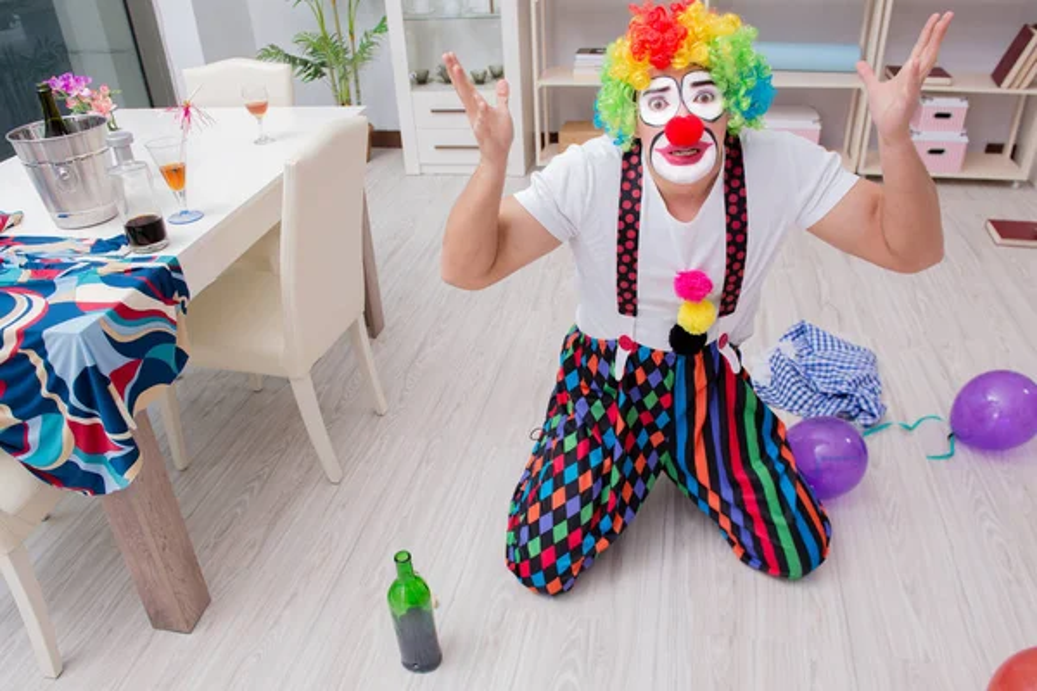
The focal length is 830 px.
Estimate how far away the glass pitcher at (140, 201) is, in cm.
165.2
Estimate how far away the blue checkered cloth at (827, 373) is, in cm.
210.0
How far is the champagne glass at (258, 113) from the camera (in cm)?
205.4
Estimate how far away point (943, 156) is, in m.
3.27
